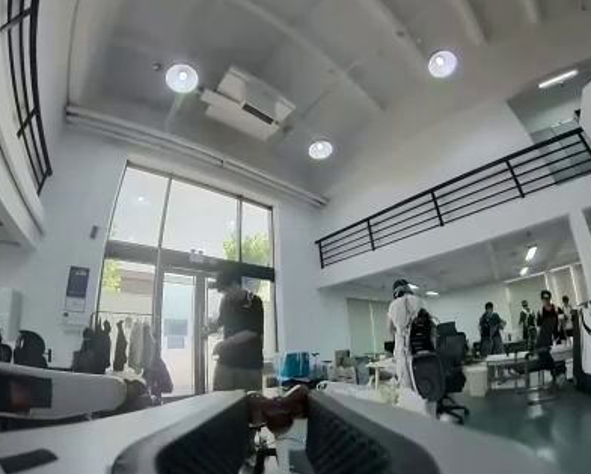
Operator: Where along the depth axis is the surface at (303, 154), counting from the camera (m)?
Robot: About 6.23 m from the camera.
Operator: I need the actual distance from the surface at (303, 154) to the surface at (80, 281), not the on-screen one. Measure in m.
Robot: roughly 5.73 m
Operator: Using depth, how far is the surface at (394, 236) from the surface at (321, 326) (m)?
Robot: ~2.60 m
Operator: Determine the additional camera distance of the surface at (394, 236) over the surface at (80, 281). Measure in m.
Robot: Estimated 2.03 m.
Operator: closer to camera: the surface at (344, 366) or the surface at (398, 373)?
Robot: The surface at (398, 373) is nearer the lens.
